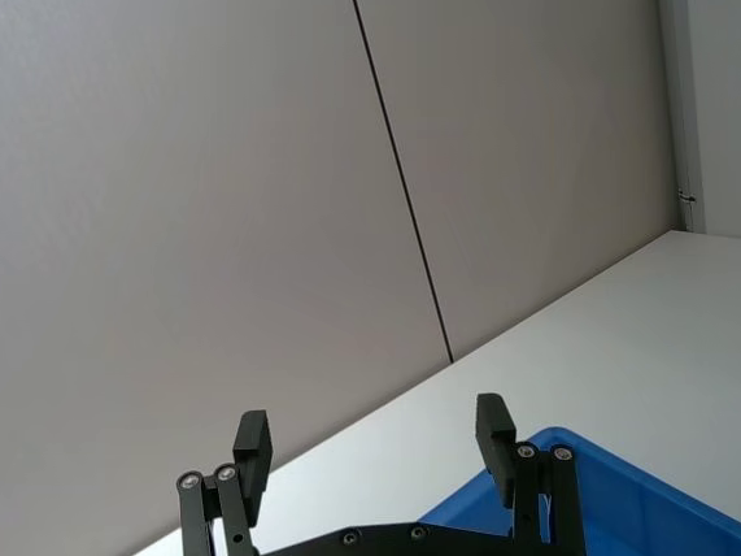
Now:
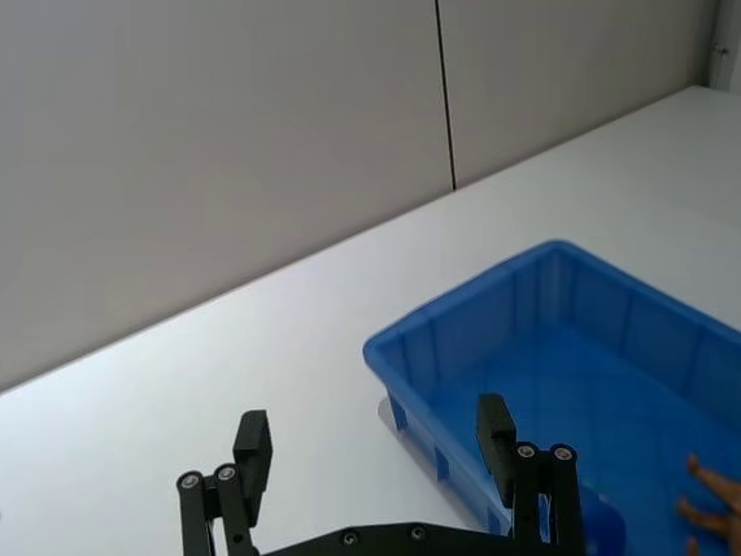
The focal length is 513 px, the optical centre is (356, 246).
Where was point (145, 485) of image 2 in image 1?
out of view
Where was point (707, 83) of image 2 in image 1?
[684, 227]
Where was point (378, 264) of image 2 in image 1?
[379, 457]
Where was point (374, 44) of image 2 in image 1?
[353, 240]
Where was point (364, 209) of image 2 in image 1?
[361, 395]
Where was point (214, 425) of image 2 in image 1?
out of view
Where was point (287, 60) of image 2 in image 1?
[271, 265]
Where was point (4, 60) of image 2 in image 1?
[4, 302]
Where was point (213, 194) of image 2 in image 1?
[205, 400]
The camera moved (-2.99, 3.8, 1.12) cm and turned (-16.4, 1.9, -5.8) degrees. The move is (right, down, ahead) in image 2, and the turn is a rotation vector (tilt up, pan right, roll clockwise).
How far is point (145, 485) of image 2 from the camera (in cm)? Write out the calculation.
Same point in image 1: out of view, so can't triangulate
Depth ≈ 34.9 cm
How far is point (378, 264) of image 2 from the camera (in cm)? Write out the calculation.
Same point in image 1: (379, 457)
Lens distortion: small
Without the rotation = (379, 457) rotated by (16.4, -1.9, 5.8) degrees = (348, 300)
Parallax in y = 300 - 264 = 36 px
Pixels from centre = 300 - 246 = 54 px
Depth = (focal length · move down - pixels from centre · move ahead) / parallax = (513 · 3.8 - 54 · 1.12) / 36 = (1949.4 - 60.48) / 36 = 1888.92 / 36 = 52.5 cm
